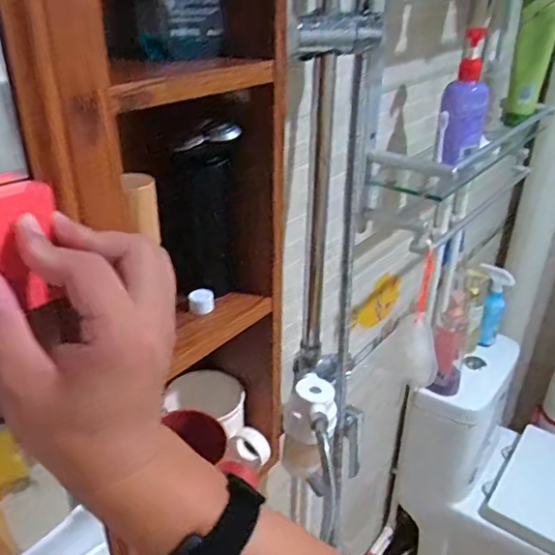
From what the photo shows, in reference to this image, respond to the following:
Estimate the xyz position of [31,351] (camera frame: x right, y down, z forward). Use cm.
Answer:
(-11.6, 3.5, 26.7)

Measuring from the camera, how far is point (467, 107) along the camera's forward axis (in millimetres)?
782

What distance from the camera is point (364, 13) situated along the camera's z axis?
57.5 centimetres

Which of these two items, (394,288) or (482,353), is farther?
(482,353)

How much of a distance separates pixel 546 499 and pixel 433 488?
276 mm

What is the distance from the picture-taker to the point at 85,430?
0.261 metres

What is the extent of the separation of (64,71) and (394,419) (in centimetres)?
128.5

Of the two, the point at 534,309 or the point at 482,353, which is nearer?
the point at 482,353

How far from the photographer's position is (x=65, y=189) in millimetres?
303

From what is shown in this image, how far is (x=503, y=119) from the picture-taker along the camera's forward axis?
1.045m

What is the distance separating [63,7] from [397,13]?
0.578 metres

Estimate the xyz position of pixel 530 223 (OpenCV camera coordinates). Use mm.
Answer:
(704, -149, 1551)

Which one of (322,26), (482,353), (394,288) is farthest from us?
(482,353)

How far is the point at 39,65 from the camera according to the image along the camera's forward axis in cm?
27.3

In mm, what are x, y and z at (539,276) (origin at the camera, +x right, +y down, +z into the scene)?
(759, -4, 1607)

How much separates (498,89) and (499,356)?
2.310 feet

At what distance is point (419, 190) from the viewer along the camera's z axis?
75.7 cm

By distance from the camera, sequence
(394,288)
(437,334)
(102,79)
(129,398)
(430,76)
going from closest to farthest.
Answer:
(129,398) < (102,79) < (430,76) < (394,288) < (437,334)

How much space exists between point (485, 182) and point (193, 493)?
3.347 ft

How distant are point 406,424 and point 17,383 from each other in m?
1.275

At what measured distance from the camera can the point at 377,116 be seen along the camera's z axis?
782 mm

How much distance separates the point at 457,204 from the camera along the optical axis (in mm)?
1170

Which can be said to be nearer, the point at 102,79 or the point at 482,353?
the point at 102,79
